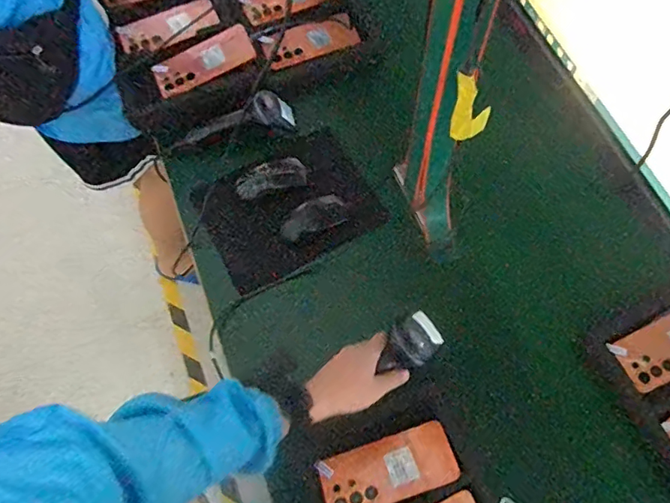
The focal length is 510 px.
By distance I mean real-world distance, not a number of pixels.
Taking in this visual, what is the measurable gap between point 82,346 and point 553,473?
1313 millimetres

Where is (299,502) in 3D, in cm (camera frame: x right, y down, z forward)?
(-4.2, 30.9, 62.7)

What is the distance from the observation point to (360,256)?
759 millimetres

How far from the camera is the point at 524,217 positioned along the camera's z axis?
70.4 centimetres

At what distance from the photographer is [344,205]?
2.543ft

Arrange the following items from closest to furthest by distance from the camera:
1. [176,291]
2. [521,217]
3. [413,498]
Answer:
[413,498] → [521,217] → [176,291]

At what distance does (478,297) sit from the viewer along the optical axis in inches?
28.30

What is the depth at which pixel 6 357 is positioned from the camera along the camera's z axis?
1.476 meters

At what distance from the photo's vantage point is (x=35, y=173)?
5.351 ft

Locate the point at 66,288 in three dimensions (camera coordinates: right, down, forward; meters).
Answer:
(-0.797, 0.109, 1.570)

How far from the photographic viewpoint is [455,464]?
0.631m

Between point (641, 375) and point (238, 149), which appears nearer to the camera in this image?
point (641, 375)

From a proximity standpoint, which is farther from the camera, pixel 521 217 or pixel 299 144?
pixel 299 144

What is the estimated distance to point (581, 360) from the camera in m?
0.691

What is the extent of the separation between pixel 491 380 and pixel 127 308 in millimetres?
1175

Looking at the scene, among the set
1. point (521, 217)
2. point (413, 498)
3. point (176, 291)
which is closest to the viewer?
point (413, 498)

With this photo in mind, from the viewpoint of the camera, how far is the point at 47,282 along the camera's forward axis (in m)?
1.579

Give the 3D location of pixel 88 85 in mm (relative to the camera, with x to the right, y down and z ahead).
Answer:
(-385, -261, 826)

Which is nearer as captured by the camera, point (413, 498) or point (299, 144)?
point (413, 498)

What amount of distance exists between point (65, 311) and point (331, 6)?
1173 mm

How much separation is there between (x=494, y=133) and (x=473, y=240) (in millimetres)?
152

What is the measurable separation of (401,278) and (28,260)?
4.370ft

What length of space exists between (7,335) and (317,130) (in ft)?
3.994
